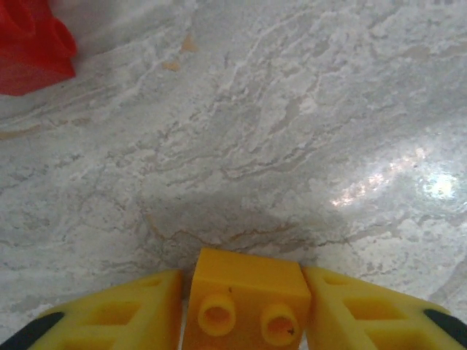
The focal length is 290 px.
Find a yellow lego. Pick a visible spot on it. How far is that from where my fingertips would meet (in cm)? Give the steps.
Where the fingertips would meet: pixel (241, 283), depth ~ 9.3 cm
Yellow lego: pixel (250, 300), depth ~ 7.2 cm
Ahead = object depth - fingertip depth = 7.2 - 9.3 = -2.1 cm
Right of the fingertips ~ 0.2 cm
Down from the fingertips ~ -0.3 cm
Straight-line distance = sqrt(ahead**2 + right**2 + down**2) = sqrt((-2.1)**2 + 0.2**2 + (-0.3)**2) = 2.1 cm
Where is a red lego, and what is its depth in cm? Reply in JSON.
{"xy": [38, 47], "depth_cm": 6.5}
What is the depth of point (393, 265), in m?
0.092
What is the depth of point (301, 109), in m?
0.084
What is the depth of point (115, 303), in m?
0.070
